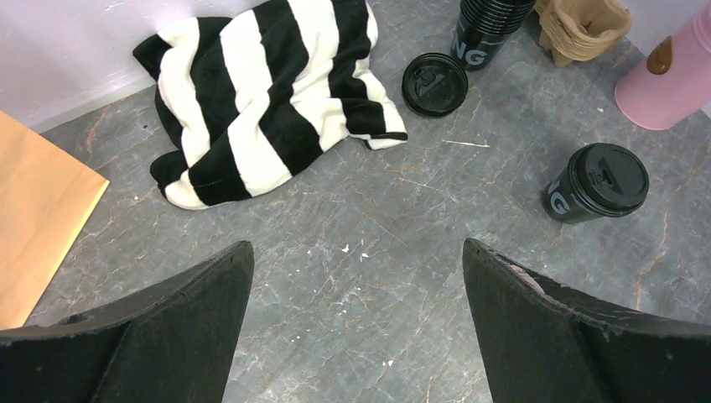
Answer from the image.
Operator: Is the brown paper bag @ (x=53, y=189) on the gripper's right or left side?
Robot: left
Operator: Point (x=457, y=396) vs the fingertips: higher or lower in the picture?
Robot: lower
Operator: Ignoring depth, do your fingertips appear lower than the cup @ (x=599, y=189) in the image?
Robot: yes
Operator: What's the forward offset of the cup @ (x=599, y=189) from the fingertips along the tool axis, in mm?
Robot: around 179 millimetres
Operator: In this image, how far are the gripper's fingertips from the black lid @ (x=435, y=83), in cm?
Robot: around 43.3 centimetres
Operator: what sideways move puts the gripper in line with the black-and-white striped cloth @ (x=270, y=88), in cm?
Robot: 10.9 centimetres to the left
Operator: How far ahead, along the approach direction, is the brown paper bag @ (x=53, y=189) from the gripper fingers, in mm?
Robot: around 179 millimetres
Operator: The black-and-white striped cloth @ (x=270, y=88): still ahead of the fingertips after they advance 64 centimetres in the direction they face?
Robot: no
